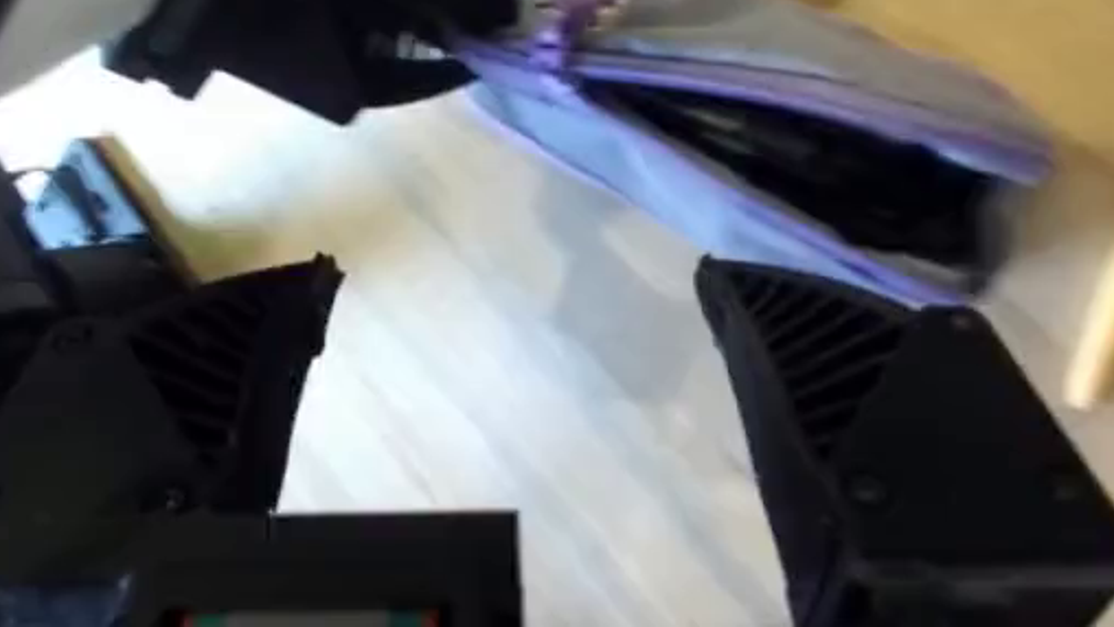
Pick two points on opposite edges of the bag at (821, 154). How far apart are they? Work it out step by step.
True span ≈ 19.1 cm
Edge pixels: (508, 29), (1003, 227)
Span in pixels = sqrt((1003 - 508)^2 + (227 - 29)^2) = 533 px
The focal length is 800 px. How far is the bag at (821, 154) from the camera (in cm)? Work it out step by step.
Depth = focal length * true span / span in pixels = 800 * 19.1 / 533 = 28.7 cm
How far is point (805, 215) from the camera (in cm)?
26.4
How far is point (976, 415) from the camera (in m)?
0.118
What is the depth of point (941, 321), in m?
0.138
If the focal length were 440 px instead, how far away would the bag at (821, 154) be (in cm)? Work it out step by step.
Depth = focal length * true span / span in pixels = 440 * 19.1 / 533 = 15.8 cm
